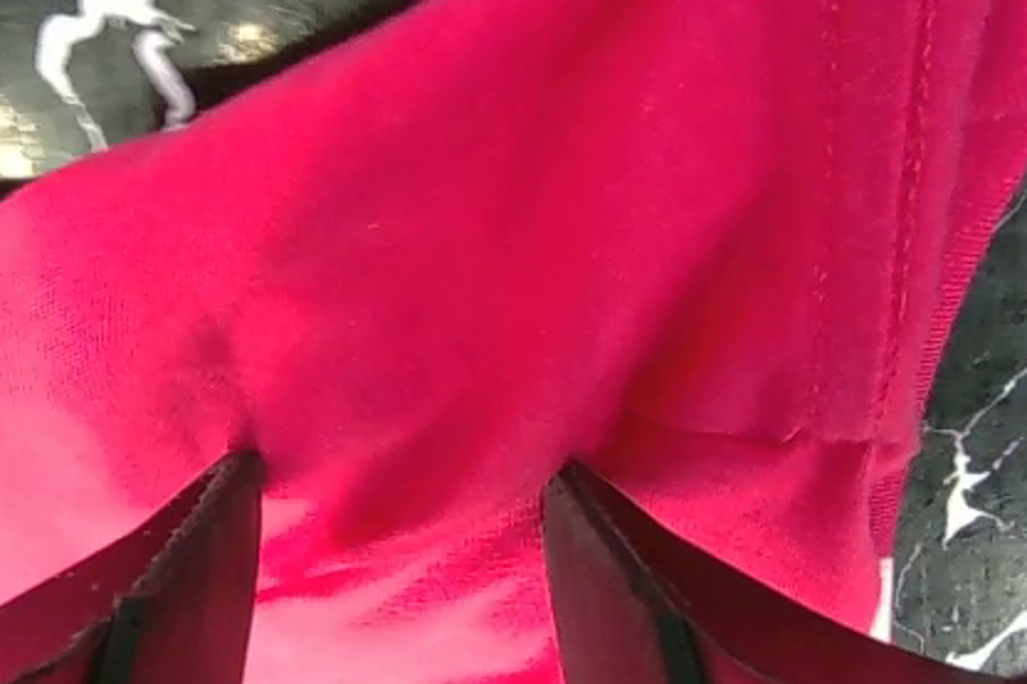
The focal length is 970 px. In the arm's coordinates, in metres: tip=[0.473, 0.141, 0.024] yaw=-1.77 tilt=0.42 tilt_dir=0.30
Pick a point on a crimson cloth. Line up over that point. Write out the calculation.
Crimson cloth: pixel (640, 206)
Going straight down, the gripper lands at: (395, 477)
Gap right in the image ≈ 0.032 m
Gap up in the image ≈ 0.047 m
Image right, in the arm's axes = (cos(yaw), sin(yaw)) = (cos(-1.77), sin(-1.77)) = (-0.198, -0.980)
Image up, in the arm's axes = (-sin(yaw), cos(yaw)) = (0.980, -0.198)
Move = gap right × image right + gap up × image up = 0.032 × (-0.198, -0.980) + 0.047 × (0.980, -0.198) = (0.040, -0.041) m
New position = tip + move = (0.473, 0.141) + (0.040, -0.041) = (0.513, 0.100) m
Distance to move = √(0.040² + (-0.041)²) = 0.057 m
Lined up before the move (within 0.02 m)? 0.057 ≥ 0.02, so no
